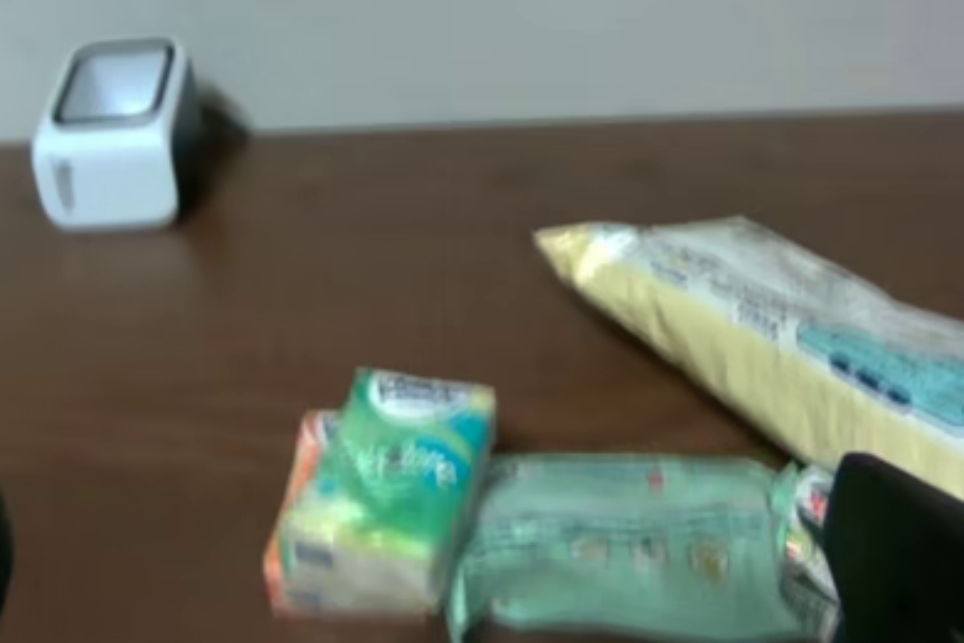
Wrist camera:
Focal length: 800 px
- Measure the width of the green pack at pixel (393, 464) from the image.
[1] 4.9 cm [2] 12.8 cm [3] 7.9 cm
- [1]
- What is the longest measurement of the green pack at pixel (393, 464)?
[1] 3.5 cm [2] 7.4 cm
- [2]
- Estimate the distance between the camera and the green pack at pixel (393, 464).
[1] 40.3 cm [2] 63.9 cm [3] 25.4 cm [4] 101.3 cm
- [3]
